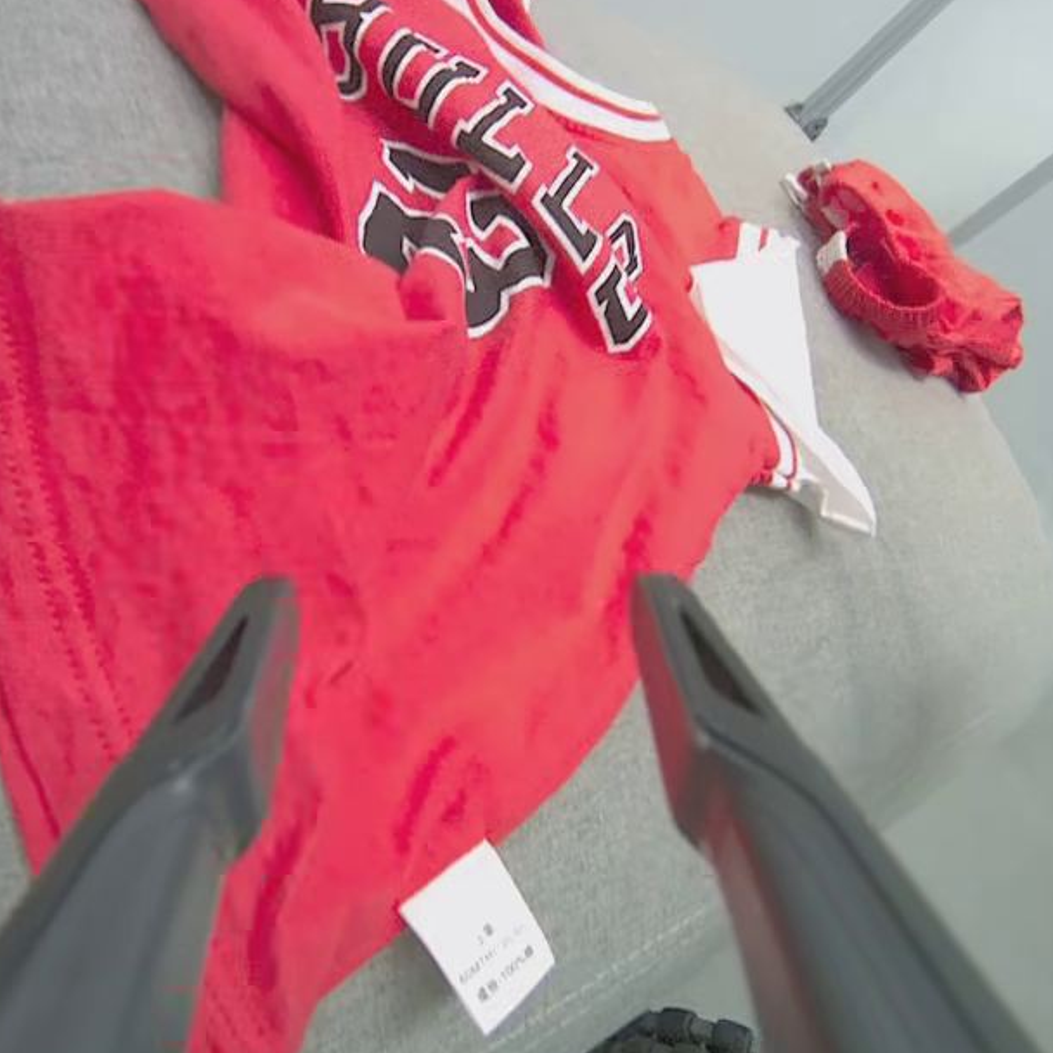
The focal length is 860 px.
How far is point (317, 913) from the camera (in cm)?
16.0
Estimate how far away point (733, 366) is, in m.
0.32
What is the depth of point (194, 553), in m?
0.17
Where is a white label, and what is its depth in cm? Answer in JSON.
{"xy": [478, 936], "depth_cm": 18.0}
